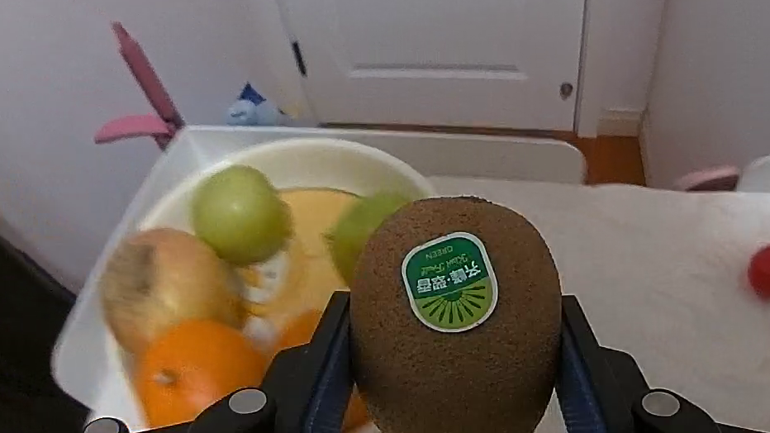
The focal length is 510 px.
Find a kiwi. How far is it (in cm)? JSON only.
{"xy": [457, 400], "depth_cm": 8.3}
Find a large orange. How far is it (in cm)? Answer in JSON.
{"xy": [195, 363], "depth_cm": 16.0}
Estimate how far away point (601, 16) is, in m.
1.115
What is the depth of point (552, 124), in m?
1.393
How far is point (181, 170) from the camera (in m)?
0.310
